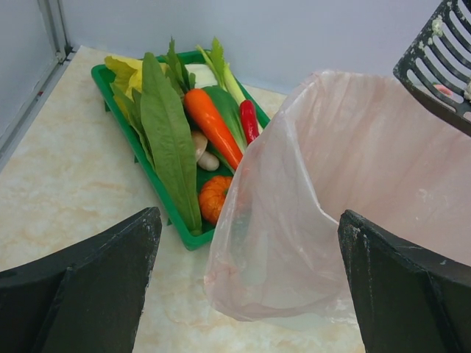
(1) Which side of the fingers is the black slotted scoop on, and how far over in cm? Just the number. Use signs: + is right.
Solution: +15.7
(2) How big is the gap between the gripper tips and the green vegetable tray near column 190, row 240 in cm? Just the number.
Solution: 27.5
(3) In gripper-forward terms, how far away is the carrot near column 201, row 108 from the tips in cm? Just the number.
Solution: 32.0
(4) Lateral offset direction of the carrot near column 201, row 108 relative to the TCP: left or right?
Solution: left
